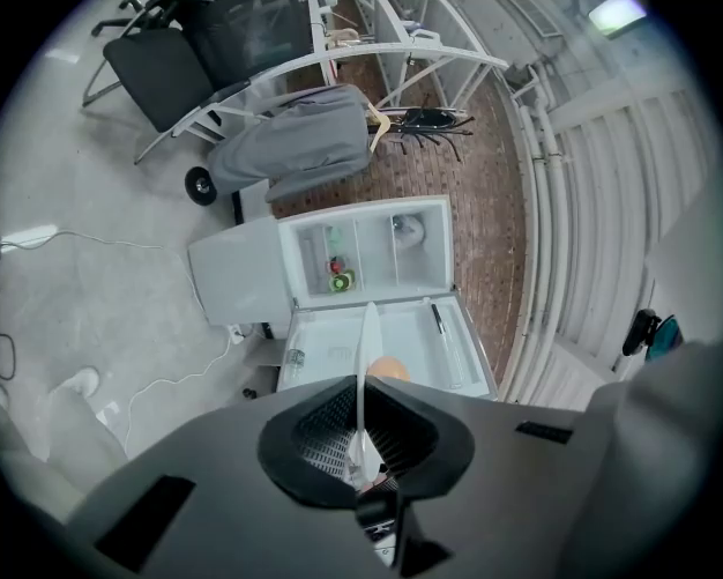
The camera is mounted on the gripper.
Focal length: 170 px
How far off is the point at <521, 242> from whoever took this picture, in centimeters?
Roughly 122.0 centimeters from the viewpoint.
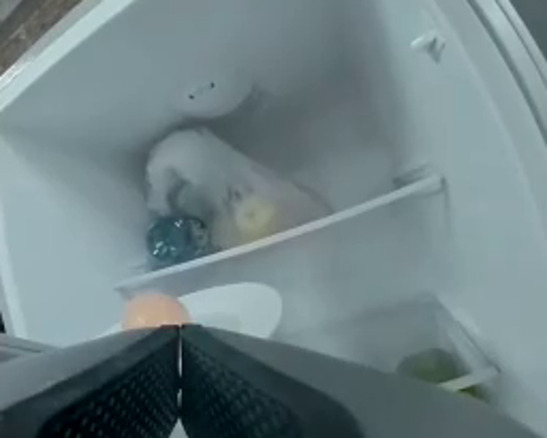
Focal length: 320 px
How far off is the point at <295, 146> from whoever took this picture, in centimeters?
Roughly 60.9 centimeters from the viewpoint.
